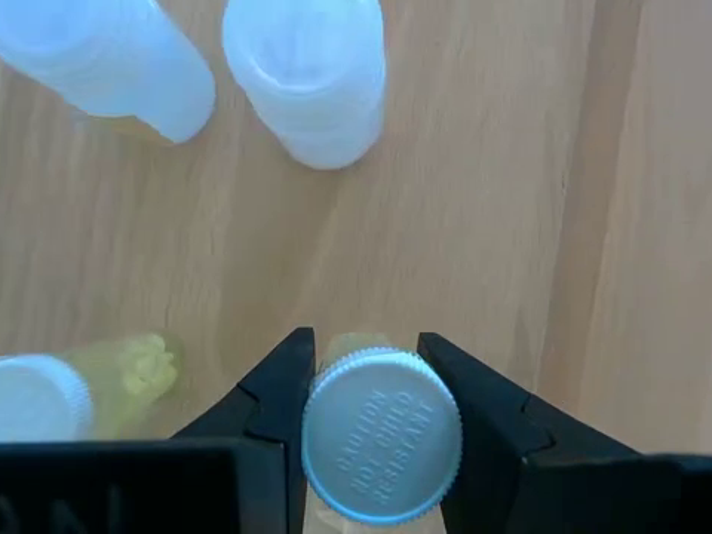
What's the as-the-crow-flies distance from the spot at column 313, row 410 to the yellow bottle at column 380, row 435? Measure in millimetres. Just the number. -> 11
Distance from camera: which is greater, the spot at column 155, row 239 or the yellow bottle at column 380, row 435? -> spot at column 155, row 239
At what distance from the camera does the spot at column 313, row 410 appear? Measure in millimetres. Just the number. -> 72
